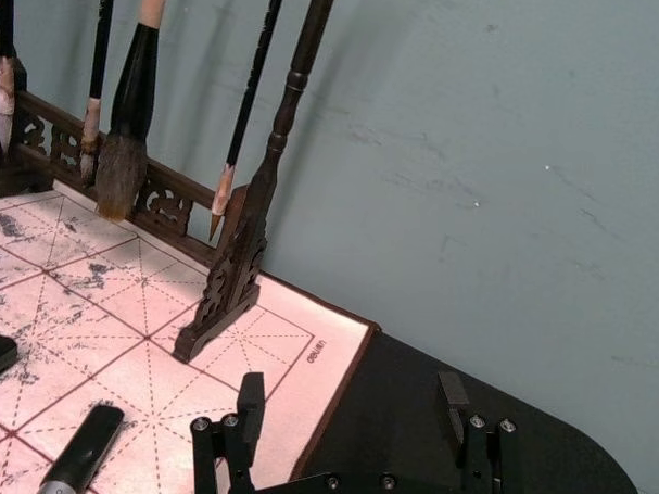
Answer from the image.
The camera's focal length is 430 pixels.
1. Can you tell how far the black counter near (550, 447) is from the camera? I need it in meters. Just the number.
0.347
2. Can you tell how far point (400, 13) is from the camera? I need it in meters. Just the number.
0.345
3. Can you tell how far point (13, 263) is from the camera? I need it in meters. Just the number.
0.328
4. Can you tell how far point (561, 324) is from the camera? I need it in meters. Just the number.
0.383
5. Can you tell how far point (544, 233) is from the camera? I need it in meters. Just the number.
0.364
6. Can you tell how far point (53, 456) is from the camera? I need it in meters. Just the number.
0.221
